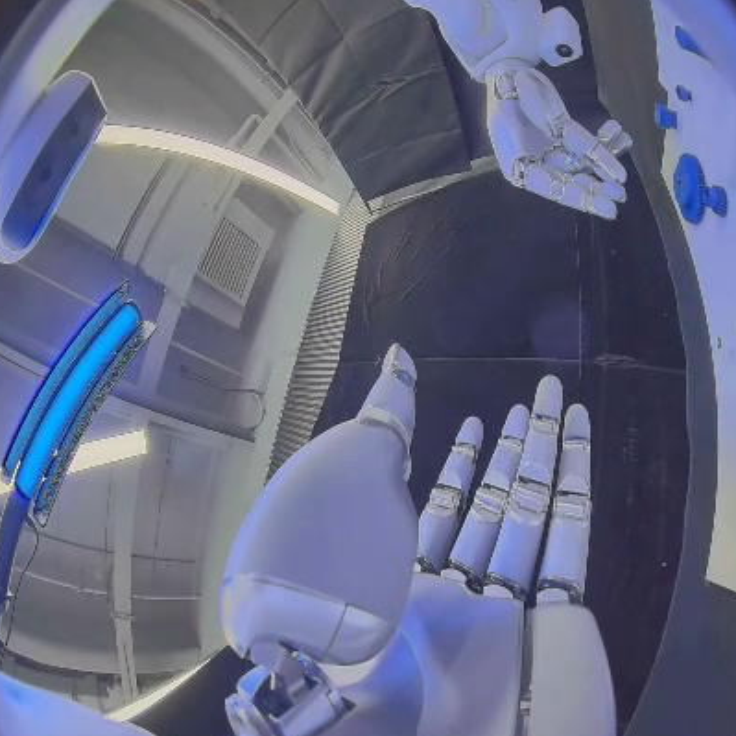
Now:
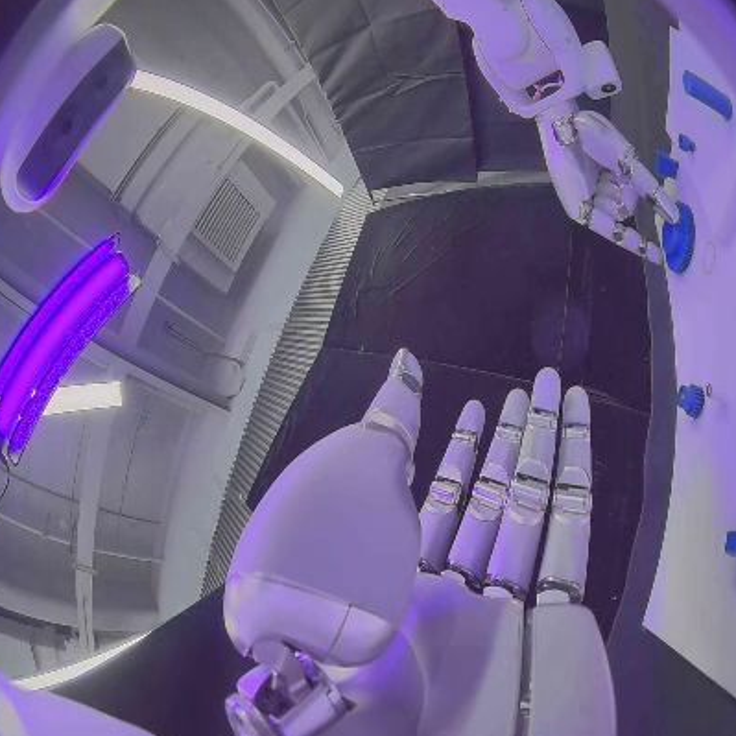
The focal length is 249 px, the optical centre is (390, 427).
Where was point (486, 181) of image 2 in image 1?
[480, 168]
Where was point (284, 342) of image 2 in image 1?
[301, 365]
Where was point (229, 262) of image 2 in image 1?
[237, 298]
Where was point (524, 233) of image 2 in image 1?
[526, 212]
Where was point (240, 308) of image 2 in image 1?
[253, 341]
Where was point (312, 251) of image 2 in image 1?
[317, 272]
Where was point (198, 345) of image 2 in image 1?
[216, 383]
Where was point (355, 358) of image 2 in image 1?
[373, 369]
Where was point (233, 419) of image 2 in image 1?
[258, 449]
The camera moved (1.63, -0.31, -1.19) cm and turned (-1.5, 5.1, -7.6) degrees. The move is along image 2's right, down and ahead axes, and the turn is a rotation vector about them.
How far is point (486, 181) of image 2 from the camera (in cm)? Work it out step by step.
Same point in image 1: (480, 168)
Lens distortion: too large to triangulate
Depth by eye ≈ 96.1 cm
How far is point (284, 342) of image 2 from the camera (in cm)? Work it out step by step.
Same point in image 1: (301, 365)
Lens distortion: too large to triangulate
Depth by eye ≈ 136.5 cm
